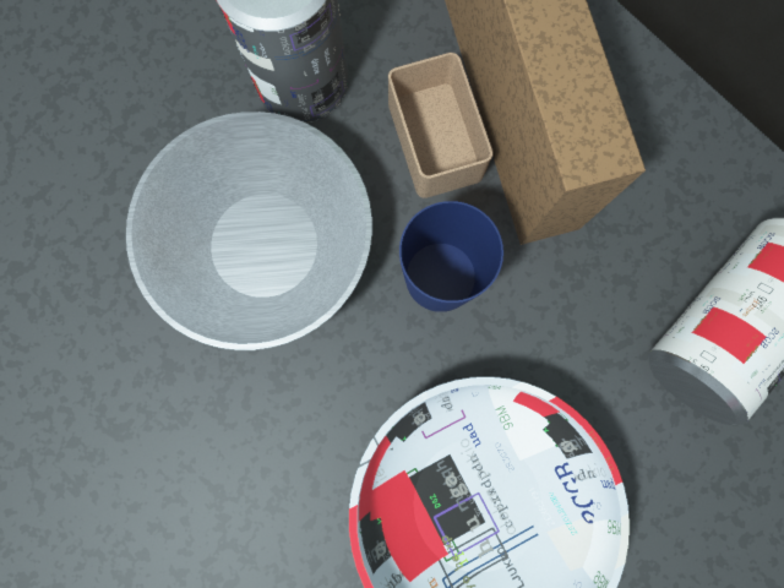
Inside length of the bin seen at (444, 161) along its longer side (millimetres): 76mm
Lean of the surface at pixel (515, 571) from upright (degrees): 61 degrees
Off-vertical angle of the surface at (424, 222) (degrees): 4 degrees
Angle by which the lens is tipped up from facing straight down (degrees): 9 degrees
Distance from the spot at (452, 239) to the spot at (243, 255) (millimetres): 143mm
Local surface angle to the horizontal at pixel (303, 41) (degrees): 90 degrees
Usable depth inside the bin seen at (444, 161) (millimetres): 39mm
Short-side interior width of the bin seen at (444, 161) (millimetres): 46mm
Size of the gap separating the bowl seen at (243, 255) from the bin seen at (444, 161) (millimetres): 38mm
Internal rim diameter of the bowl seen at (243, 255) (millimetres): 144mm
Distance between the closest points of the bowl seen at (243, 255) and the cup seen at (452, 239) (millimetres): 20mm
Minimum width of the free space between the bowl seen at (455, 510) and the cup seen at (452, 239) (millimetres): 44mm
